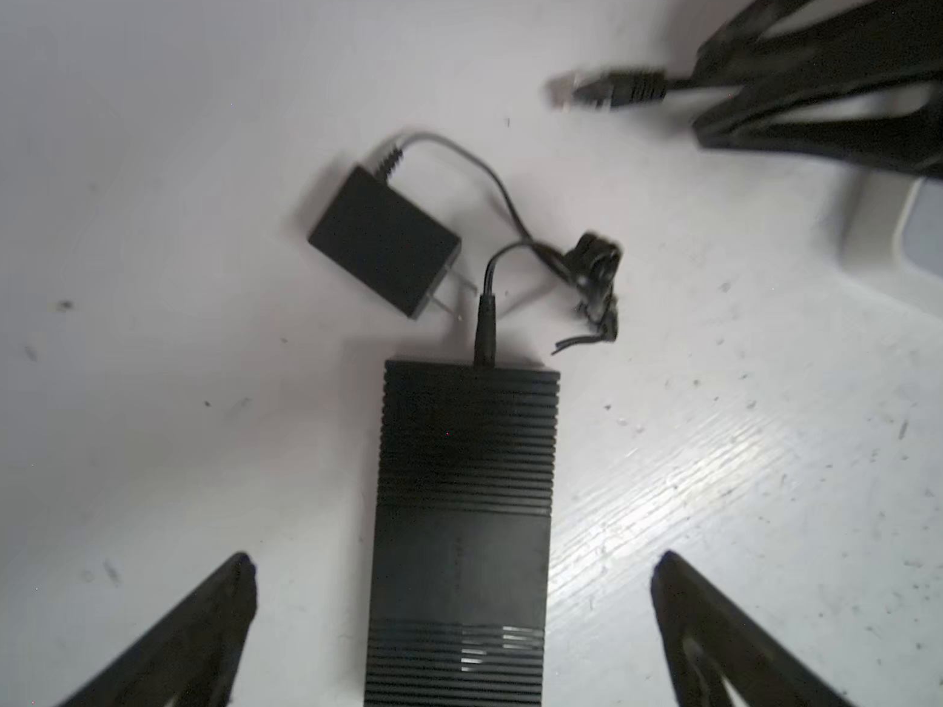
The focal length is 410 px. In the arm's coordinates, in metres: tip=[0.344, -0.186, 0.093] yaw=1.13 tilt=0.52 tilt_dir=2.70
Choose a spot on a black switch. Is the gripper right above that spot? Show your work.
Black switch: at (461, 486)
Spot straight below the gripper: (447, 494)
Gap right in the image ≈ 0.005 m
Gap up in the image ≈ 0.003 m
Image right, in the arm's axes = (cos(yaw), sin(yaw)) = (cos(1.13), sin(1.13)) = (0.427, 0.904)
Image up, in the arm's axes = (-sin(yaw), cos(yaw)) = (-0.904, 0.427)
Move = gap right × image right + gap up × image up = 0.005 × (0.427, 0.904) + 0.003 × (-0.904, 0.427) = (-0.001, 0.006) m
Target = tip + move = (0.344, -0.186) + (-0.001, 0.006) = (0.343, -0.180) m
Distance to move = √((-0.001)² + 0.006²) = 0.006 m
Lined up (within 0.02 m)? 0.006 < 0.02, so yes
